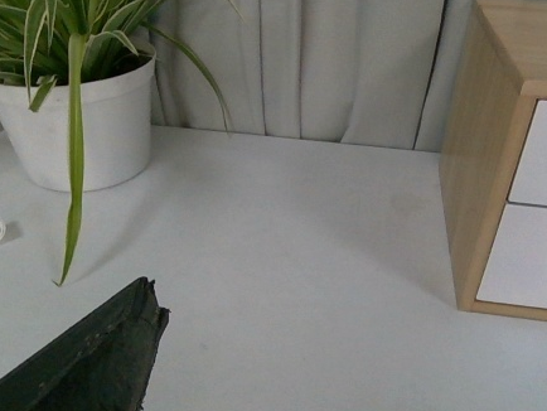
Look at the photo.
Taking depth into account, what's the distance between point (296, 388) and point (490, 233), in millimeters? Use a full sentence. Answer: The segment joining point (296, 388) and point (490, 233) has a length of 192 mm.
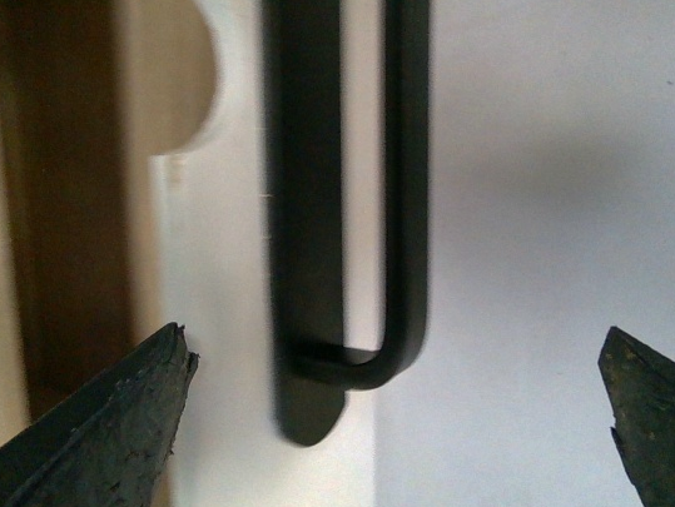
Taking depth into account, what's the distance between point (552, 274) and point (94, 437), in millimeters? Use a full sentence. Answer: The segment joining point (552, 274) and point (94, 437) has a length of 240 mm.
